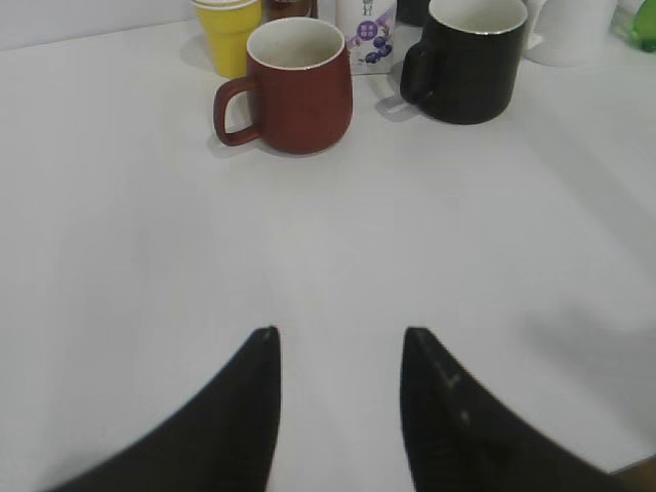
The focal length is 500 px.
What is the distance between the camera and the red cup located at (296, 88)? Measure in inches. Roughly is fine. approximately 15 in
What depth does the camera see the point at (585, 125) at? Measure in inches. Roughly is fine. approximately 17 in
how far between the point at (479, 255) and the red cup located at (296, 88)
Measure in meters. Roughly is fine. approximately 0.18 m
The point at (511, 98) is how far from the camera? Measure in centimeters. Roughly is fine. approximately 47 cm
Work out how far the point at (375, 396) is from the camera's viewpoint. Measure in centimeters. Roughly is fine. approximately 29 cm
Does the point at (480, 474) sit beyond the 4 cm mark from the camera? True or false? true
